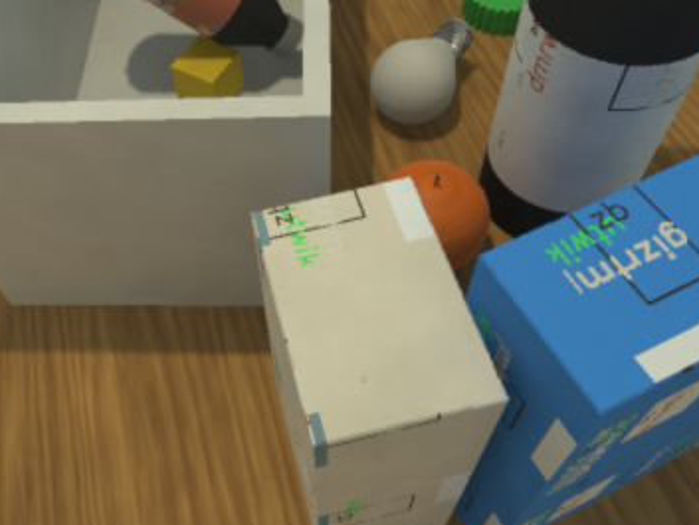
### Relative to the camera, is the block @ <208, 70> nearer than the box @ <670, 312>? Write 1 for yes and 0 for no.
0

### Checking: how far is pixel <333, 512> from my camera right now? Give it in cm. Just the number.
32.3

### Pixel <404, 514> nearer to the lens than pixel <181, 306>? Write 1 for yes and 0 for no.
1

